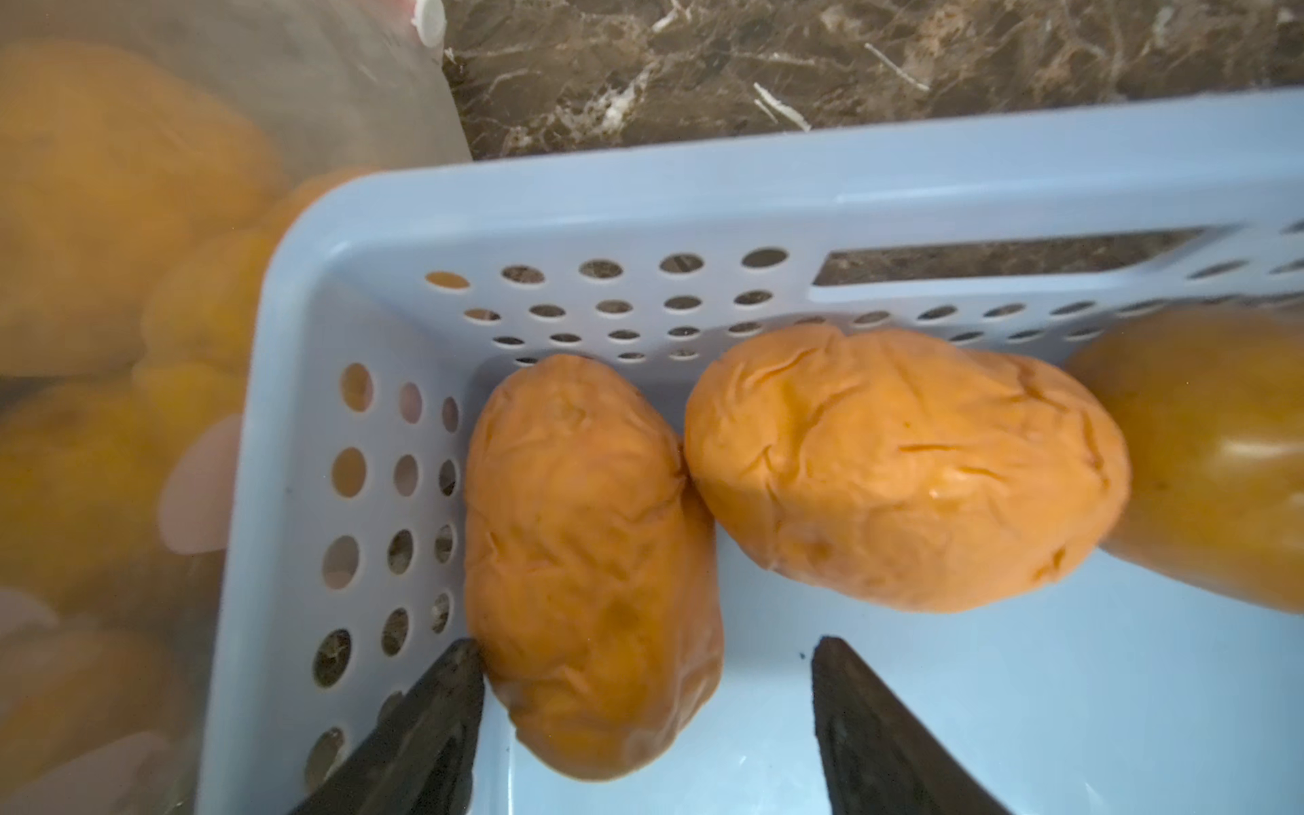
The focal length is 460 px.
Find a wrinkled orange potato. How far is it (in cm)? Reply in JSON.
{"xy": [595, 623], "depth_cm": 8.6}
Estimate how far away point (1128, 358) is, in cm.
9.5
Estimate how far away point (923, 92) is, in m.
0.16
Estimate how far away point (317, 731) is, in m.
0.07
